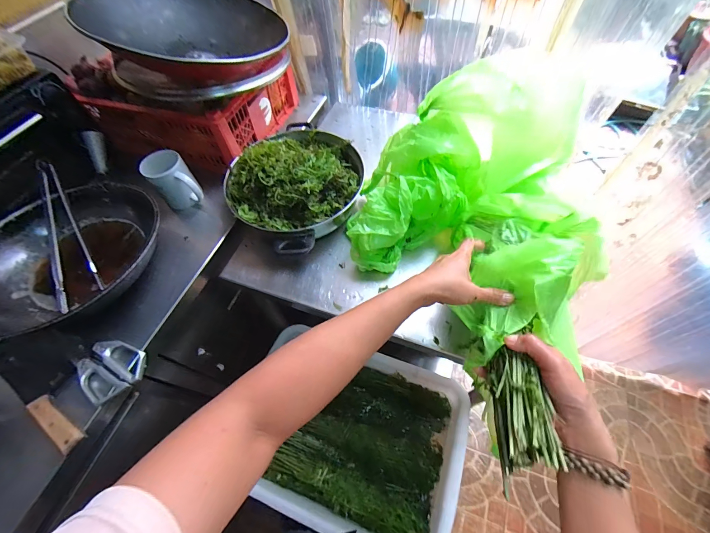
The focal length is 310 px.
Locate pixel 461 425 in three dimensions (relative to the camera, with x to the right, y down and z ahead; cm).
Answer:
(22.6, 33.8, 65.5)

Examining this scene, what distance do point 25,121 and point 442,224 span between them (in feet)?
2.557

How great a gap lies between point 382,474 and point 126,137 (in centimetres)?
95.2

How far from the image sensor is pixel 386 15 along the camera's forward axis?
63.1 cm

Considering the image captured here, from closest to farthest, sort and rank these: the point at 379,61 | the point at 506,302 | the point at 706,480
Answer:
1. the point at 506,302
2. the point at 379,61
3. the point at 706,480

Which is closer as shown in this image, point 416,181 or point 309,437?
point 416,181

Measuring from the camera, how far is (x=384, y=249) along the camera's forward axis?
56.6 centimetres

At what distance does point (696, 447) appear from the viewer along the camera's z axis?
3.481 feet

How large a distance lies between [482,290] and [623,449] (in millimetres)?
1214

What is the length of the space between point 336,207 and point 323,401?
1.248 ft

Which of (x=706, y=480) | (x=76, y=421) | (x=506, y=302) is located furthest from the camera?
(x=706, y=480)

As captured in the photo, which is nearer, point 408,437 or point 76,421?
point 76,421

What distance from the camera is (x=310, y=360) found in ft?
0.890

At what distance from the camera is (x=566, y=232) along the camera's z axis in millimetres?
397

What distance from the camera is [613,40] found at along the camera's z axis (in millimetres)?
542

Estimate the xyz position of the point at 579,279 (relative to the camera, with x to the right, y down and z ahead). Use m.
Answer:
(0.382, 0.023, 0.523)

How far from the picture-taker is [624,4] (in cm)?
50.8

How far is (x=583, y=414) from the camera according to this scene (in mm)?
285

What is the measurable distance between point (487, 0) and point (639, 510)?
4.944ft

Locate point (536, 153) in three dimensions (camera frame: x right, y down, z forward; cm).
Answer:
(29.1, -18.2, 49.6)

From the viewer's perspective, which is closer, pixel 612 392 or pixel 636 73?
pixel 636 73

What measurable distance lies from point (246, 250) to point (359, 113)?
52.1cm

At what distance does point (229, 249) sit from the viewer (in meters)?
0.626
